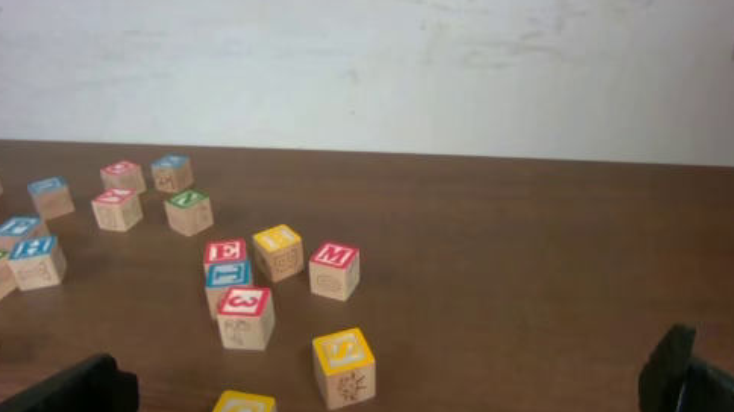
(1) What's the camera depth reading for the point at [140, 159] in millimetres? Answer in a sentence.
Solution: The distance from the camera to the point at [140, 159] comes out to 613 millimetres.
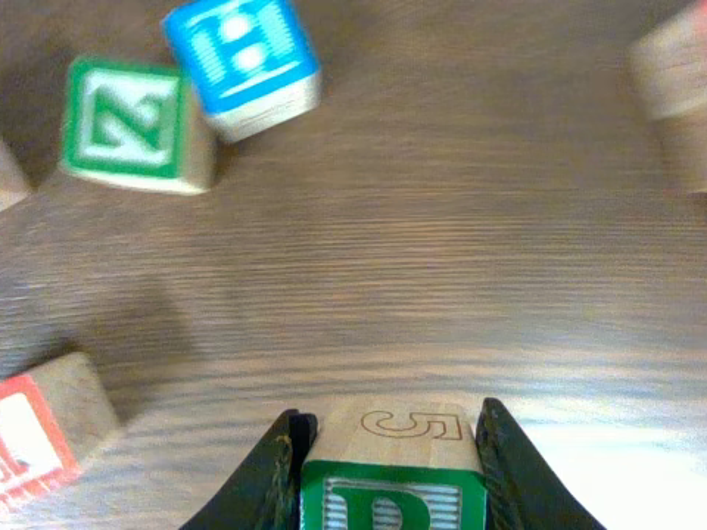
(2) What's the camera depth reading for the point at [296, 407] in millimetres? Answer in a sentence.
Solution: The distance from the camera to the point at [296, 407] comes out to 164 millimetres.
